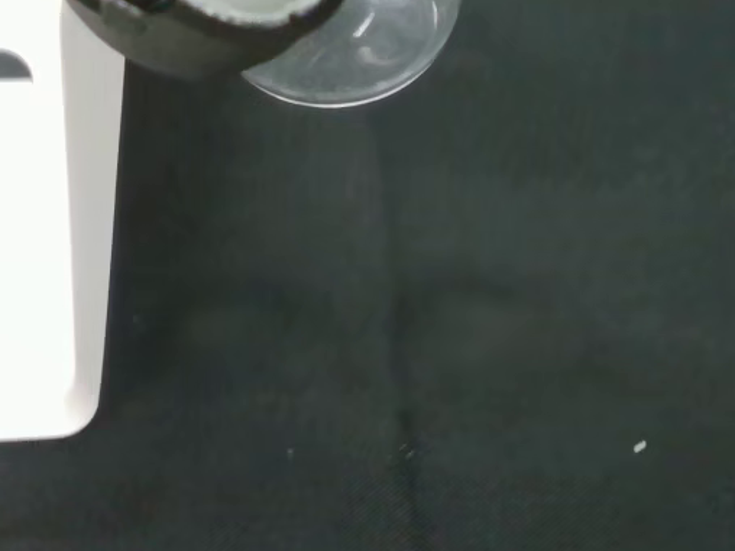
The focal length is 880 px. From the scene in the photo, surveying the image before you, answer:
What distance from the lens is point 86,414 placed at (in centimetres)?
17.7

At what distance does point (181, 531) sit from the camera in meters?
0.193

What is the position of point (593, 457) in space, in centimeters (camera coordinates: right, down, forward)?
(5.2, 4.2, 20.5)

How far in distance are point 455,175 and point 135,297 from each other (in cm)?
8.6

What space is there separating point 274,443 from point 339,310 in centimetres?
3.5

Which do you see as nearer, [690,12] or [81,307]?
[81,307]

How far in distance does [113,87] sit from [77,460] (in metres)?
0.083

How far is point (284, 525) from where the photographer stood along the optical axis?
0.638 feet

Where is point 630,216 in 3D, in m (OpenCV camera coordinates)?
(0.067, -0.015, 0.227)

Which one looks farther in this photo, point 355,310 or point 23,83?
point 355,310

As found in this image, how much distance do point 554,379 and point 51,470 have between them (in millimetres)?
117

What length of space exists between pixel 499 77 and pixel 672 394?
0.305ft

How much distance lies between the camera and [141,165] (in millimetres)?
222

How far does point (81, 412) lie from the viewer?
0.577 ft

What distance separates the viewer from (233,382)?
205mm

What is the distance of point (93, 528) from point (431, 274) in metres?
0.097

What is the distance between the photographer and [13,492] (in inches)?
7.59

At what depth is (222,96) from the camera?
0.757 ft

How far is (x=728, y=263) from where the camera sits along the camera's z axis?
0.738 feet

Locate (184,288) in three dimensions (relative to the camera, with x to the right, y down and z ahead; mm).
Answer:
(-44, 3, 212)
